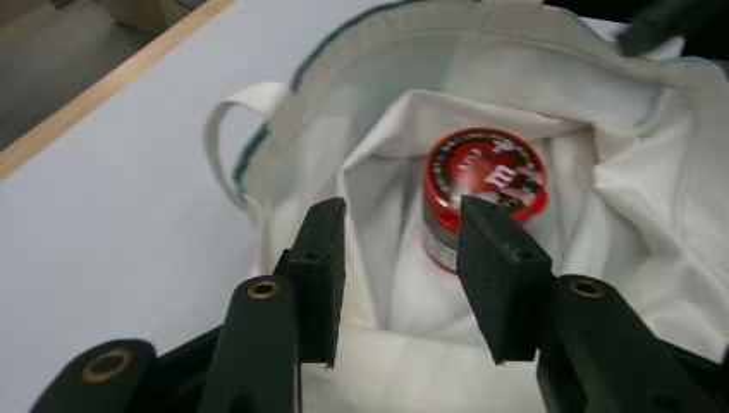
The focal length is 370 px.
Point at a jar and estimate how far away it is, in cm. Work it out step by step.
Pixel: (485, 184)
Opposite edges: (425, 220), (532, 148)
Size in the image = √((532 - 425)² + (220 - 148)²) = 129 px
True size ≈ 7.0 cm
Depth = focal length × true size / size in the image = 370 × 7.0 / 129 = 20.1 cm
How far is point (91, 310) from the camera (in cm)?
26.2
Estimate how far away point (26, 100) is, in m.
1.445
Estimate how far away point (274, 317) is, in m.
0.062
